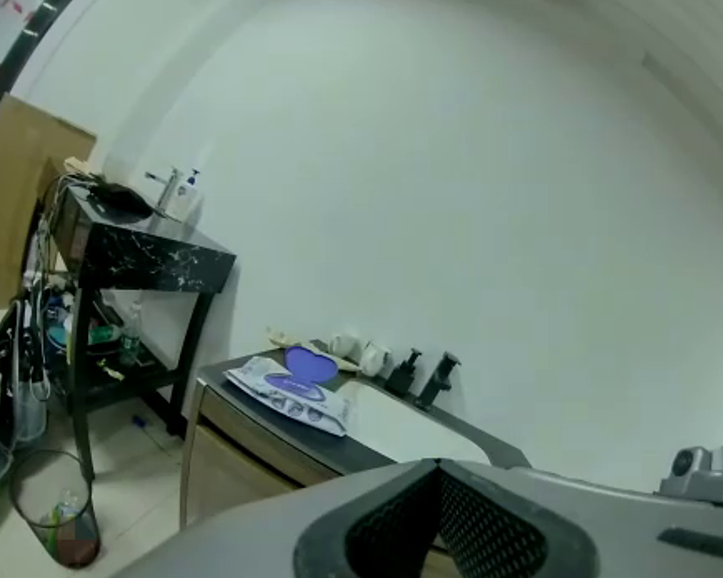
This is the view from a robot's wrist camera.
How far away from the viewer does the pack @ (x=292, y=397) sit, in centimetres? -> 38.5 cm
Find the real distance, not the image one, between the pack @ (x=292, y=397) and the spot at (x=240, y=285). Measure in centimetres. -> 65.3 cm
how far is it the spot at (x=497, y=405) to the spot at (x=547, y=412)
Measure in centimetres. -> 18.5 cm
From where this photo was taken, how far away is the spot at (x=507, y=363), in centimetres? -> 66.4 cm
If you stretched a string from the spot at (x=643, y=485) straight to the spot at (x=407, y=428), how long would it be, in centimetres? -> 116.1 cm
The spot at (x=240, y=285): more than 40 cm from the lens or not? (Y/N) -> Y
